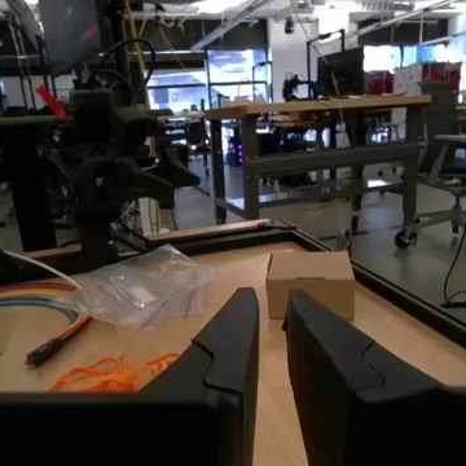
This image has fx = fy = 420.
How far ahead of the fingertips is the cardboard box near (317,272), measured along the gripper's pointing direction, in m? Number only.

0.372

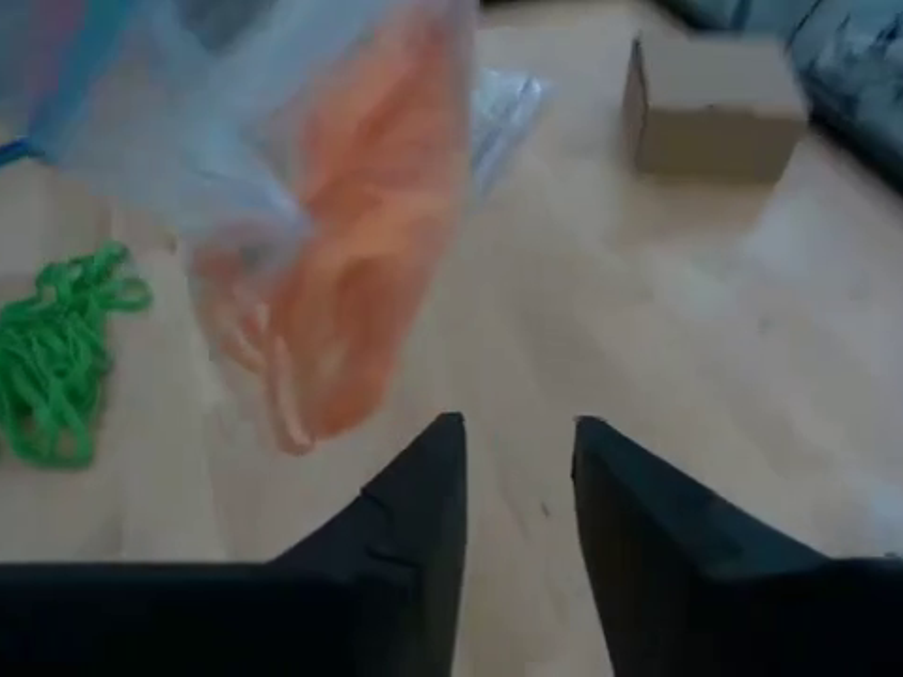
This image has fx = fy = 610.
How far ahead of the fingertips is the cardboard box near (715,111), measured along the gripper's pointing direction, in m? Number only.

0.329

